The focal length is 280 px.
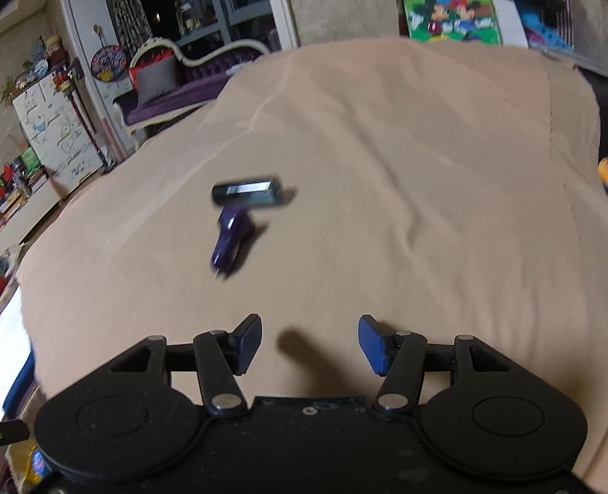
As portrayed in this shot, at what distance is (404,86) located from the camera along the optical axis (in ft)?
1.336

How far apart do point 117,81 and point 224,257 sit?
270.6cm

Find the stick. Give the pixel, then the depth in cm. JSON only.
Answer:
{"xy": [247, 192], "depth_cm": 26.2}

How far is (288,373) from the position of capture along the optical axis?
0.161 metres

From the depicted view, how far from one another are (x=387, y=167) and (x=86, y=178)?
297.4 centimetres

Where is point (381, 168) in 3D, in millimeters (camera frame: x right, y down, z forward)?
(70, -83, 270)

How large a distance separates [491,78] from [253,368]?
53.8 cm

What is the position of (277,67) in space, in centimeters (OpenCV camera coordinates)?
(-7.6, -40.4, 52.6)

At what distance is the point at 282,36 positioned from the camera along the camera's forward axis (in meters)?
0.737

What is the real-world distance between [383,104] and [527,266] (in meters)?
0.322

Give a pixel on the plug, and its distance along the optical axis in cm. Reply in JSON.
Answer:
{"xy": [230, 243], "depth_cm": 22.4}

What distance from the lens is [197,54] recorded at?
1.845 m

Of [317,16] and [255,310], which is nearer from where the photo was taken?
[255,310]

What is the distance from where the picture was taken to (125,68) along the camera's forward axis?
172.4cm

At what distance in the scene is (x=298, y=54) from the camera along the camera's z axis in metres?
0.506

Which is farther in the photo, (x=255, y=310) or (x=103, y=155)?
(x=103, y=155)

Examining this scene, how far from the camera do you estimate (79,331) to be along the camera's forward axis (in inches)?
9.11

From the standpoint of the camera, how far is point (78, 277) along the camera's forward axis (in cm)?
30.1

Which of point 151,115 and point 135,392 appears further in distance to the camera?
point 151,115
